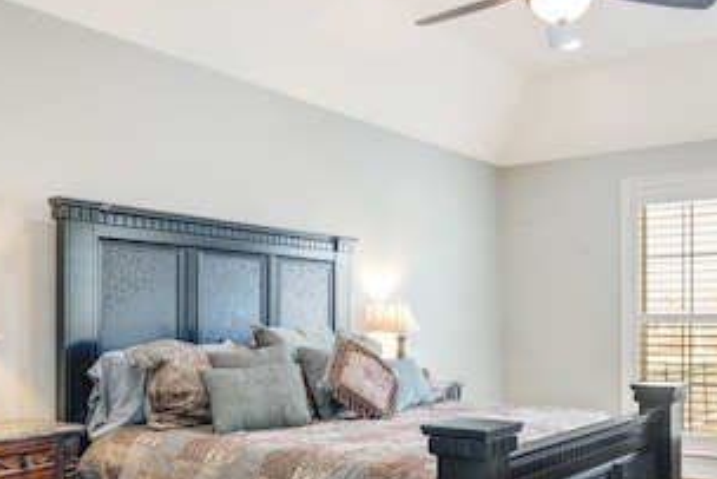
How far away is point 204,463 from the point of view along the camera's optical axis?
3076 mm

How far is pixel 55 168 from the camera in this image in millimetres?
3973

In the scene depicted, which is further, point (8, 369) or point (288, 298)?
point (288, 298)

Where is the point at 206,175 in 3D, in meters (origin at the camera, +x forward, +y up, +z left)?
(4.63, 0.35, 0.86)

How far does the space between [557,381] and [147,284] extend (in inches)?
154

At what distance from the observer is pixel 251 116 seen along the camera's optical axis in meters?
4.91

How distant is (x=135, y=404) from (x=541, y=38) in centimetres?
381

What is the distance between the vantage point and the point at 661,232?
6.13 m

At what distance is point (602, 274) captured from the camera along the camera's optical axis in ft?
21.0

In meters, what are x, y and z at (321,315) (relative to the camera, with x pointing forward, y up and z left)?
(5.09, -0.51, 0.23)

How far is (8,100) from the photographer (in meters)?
3.84

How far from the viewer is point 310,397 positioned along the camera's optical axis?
392cm

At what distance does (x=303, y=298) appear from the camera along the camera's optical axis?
498 cm

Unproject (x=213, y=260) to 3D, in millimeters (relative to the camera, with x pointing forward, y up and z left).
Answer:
(4472, -136, 806)

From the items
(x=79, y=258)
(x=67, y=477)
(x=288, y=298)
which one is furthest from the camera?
(x=288, y=298)

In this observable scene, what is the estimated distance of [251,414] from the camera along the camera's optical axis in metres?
3.42

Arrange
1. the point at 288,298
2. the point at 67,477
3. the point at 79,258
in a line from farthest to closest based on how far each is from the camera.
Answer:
1. the point at 288,298
2. the point at 79,258
3. the point at 67,477

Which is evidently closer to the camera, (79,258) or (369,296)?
(79,258)

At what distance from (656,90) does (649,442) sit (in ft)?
11.1

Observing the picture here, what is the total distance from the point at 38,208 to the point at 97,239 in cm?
29

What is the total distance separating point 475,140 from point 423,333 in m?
1.78

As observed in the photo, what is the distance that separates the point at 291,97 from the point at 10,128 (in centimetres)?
183

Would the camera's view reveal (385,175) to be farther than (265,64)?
Yes
